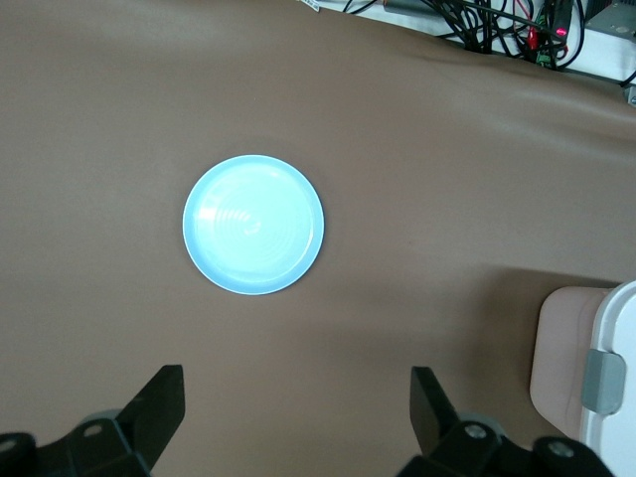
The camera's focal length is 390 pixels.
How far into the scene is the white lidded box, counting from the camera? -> 411 millimetres
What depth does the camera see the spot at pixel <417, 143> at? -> 551 millimetres
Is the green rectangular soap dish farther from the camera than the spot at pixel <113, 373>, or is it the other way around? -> no green rectangular soap dish visible
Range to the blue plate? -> 522 millimetres
